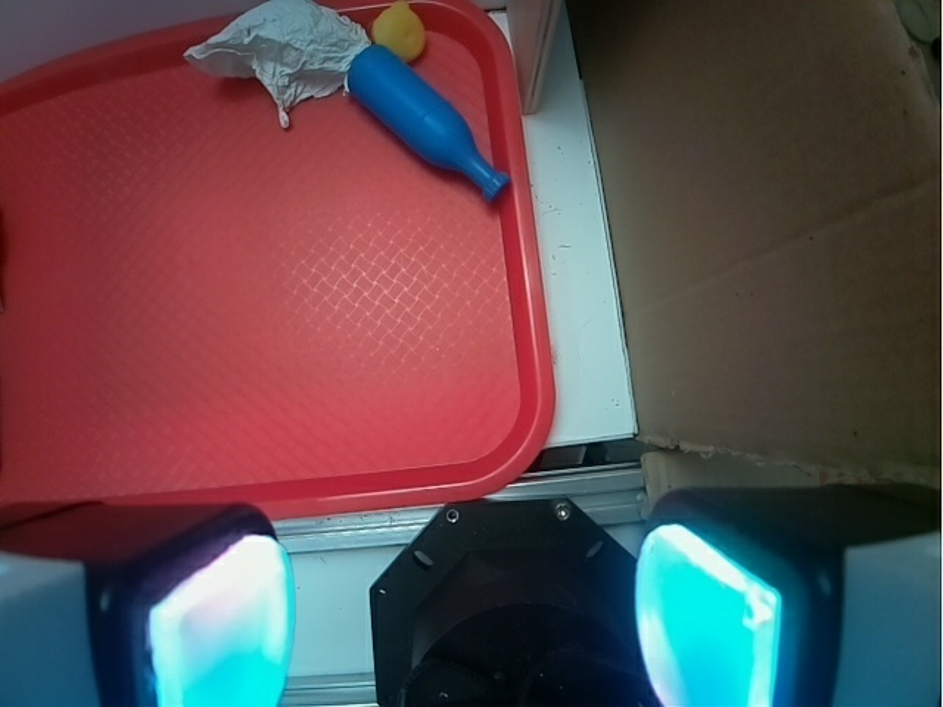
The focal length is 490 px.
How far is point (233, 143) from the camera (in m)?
0.292
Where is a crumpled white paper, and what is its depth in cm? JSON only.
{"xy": [289, 46], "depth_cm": 26.0}
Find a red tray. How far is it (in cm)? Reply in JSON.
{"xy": [295, 370], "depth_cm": 28.4}
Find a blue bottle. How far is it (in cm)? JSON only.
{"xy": [426, 121], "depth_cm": 26.4}
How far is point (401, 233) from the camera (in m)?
0.287
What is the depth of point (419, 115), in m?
0.265
